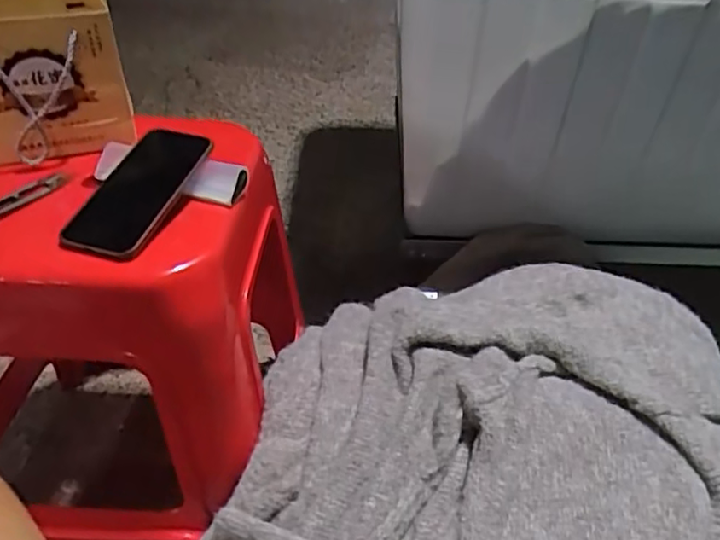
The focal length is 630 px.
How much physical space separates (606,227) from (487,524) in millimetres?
665

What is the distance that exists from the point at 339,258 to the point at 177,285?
27.87 inches

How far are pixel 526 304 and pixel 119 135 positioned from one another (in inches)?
20.01

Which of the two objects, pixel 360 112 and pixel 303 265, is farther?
pixel 360 112

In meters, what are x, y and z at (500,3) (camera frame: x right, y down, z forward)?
(0.174, -0.329, 0.753)

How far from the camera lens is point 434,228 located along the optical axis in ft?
3.55

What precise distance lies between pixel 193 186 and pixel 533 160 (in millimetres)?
574

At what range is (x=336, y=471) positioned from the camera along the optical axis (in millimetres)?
593

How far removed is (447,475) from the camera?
60.5 centimetres

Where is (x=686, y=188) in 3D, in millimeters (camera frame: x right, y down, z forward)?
(533, -132, 992)

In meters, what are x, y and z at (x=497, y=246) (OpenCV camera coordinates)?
(0.234, -0.039, 1.048)

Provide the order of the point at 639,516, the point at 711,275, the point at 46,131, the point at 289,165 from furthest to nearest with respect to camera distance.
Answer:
the point at 289,165 → the point at 711,275 → the point at 46,131 → the point at 639,516

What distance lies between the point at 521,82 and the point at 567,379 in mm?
425

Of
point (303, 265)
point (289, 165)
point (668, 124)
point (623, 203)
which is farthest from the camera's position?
point (289, 165)

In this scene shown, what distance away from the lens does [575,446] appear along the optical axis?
59.9 centimetres

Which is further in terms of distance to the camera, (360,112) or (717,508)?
(360,112)

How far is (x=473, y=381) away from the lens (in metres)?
0.60

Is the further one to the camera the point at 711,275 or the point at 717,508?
the point at 711,275

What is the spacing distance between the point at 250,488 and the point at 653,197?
0.78m

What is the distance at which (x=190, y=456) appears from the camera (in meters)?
0.65

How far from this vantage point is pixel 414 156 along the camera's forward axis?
3.227 feet

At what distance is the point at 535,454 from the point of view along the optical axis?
592mm

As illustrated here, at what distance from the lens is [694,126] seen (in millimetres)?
903
